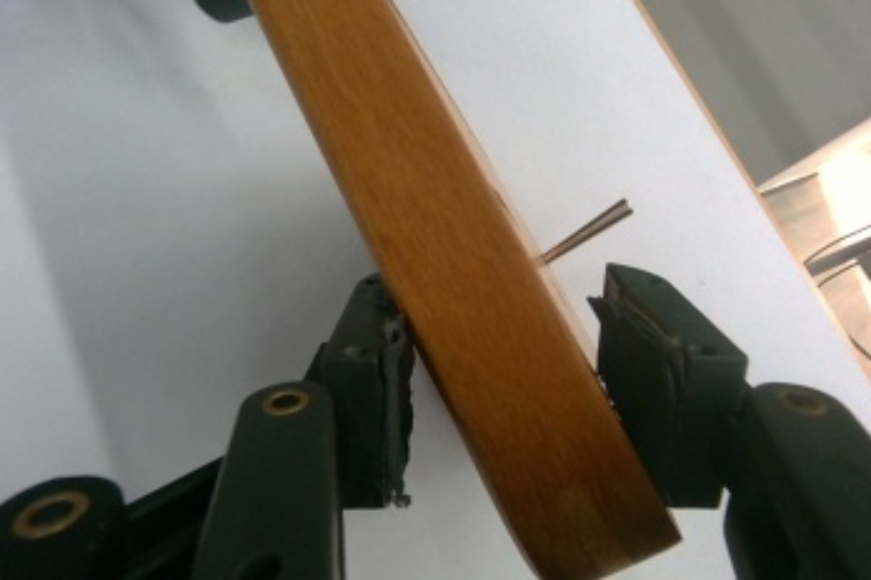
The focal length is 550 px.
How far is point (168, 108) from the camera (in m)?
0.199
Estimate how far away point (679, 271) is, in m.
0.323
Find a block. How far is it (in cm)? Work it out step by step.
Location: (434, 206)
Endpoints: (393, 296), (518, 232)
Size in pixels = √((518 - 393)² + (296 - 232)²) = 140 px
Real size ≈ 2.1 cm
Distance = focal length · real size / size in pixels = 550 · 2.1 / 140 = 8.2 cm
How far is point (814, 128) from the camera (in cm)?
149.2
